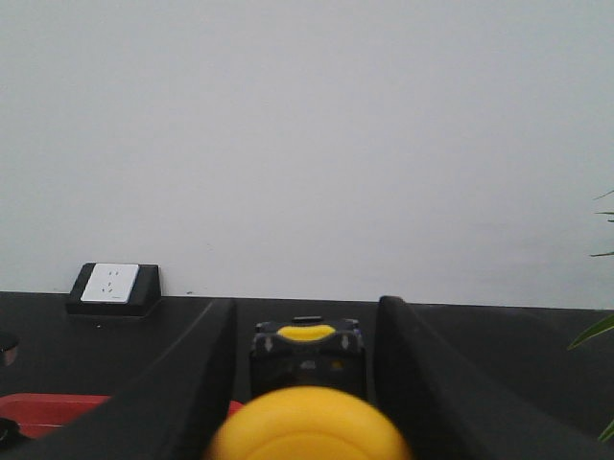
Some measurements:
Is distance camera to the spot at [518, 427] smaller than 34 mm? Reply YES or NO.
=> NO
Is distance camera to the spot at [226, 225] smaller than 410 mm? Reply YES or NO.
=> NO
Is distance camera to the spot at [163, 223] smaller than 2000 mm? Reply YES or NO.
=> YES
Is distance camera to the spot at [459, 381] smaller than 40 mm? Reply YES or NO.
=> NO
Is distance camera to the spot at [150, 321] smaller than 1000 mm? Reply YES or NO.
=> YES
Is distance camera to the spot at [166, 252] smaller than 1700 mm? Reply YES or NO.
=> YES
